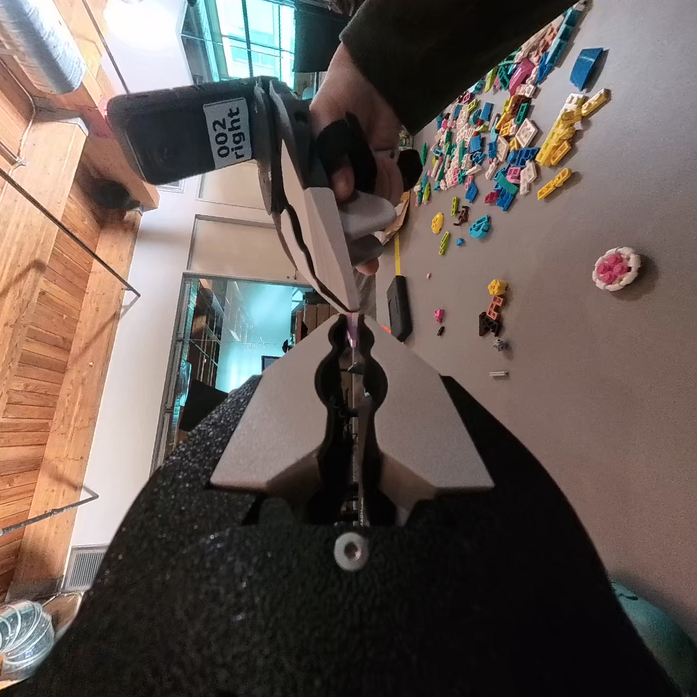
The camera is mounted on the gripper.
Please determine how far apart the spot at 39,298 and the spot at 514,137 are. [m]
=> 4.257 metres
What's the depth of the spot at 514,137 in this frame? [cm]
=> 30.4 centimetres
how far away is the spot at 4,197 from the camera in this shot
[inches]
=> 100.5 inches
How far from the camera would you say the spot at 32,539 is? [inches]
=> 115.7 inches
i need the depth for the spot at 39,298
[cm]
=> 296.9 centimetres
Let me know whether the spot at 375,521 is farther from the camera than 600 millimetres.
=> no
